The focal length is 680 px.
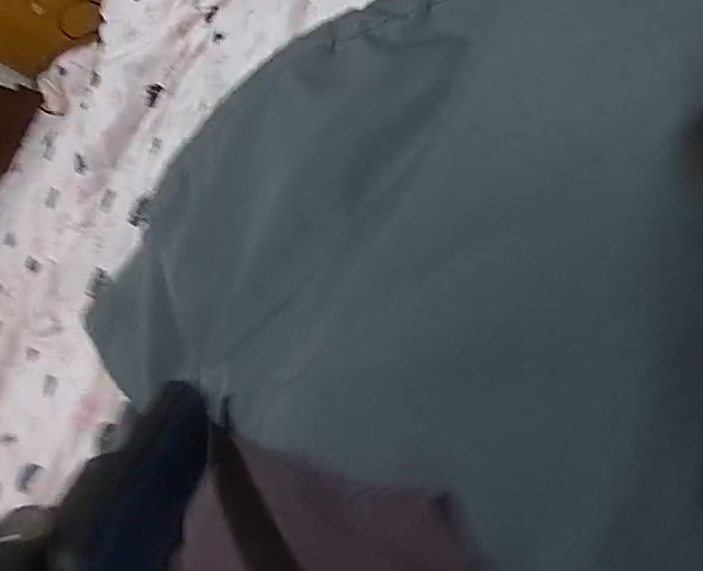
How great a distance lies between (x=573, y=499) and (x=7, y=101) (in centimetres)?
193.5

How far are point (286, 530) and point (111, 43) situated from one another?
0.834m

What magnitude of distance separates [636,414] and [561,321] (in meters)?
0.014

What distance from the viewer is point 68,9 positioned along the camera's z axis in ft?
5.072

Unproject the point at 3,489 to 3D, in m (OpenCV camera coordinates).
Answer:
(-0.405, 0.245, 0.694)

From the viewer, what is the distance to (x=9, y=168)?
1529 mm

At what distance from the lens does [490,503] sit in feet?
0.261

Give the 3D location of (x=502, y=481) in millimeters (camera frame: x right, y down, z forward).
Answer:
(18, 24, 78)

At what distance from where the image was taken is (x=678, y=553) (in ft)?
0.203

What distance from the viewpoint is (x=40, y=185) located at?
1000mm

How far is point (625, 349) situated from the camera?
0.226ft

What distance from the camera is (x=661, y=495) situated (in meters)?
0.064

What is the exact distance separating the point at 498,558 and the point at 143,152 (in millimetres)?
732

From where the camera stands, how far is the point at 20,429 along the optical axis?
70.0 centimetres

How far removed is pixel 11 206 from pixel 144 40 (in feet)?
2.244

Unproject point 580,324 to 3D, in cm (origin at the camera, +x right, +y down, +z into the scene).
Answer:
(2.6, 0.5, 7.3)

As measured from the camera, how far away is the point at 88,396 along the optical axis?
48.7cm
